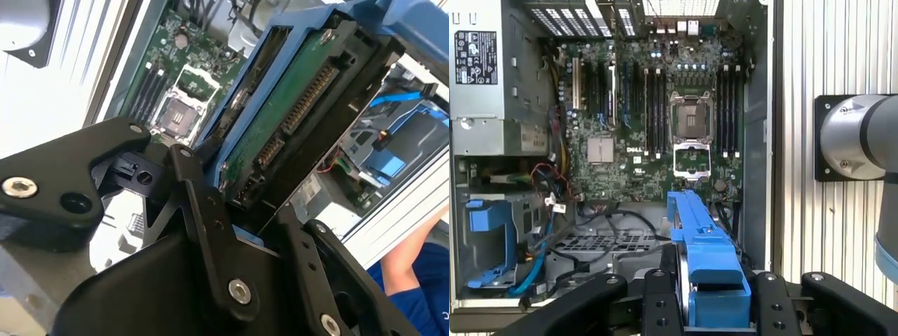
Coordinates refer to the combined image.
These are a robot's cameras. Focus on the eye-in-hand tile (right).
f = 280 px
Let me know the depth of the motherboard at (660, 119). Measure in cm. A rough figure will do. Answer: 49 cm
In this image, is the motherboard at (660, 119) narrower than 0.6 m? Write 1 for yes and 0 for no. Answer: 1
